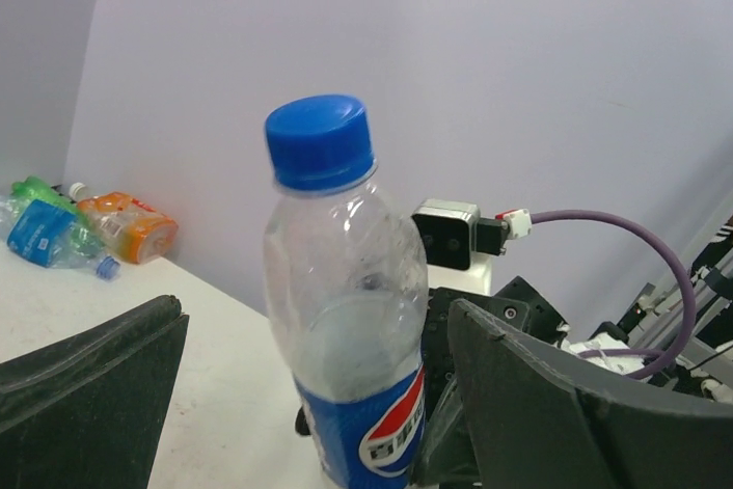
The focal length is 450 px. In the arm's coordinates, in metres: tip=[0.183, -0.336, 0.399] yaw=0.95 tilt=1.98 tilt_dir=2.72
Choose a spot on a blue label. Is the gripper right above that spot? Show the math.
Blue label: at (365, 431)
Going straight down, the gripper lands at: (313, 305)
Gap right in the image ≈ 0.043 m
Gap up in the image ≈ 0.002 m
Image right, in the arm's axes = (cos(yaw), sin(yaw)) = (cos(0.95), sin(0.95)) = (0.582, 0.813)
Image up, in the arm's axes = (-sin(yaw), cos(yaw)) = (-0.813, 0.582)
Move = gap right × image right + gap up × image up = 0.043 × (0.582, 0.813) + 0.002 × (-0.813, 0.582) = (0.023, 0.036) m
New position = tip + move = (0.183, -0.336) + (0.023, 0.036) = (0.206, -0.300) m
Distance to move = √(0.023² + 0.036²) = 0.043 m
Lined up (within 0.02 m)? 0.043 ≥ 0.02, so no
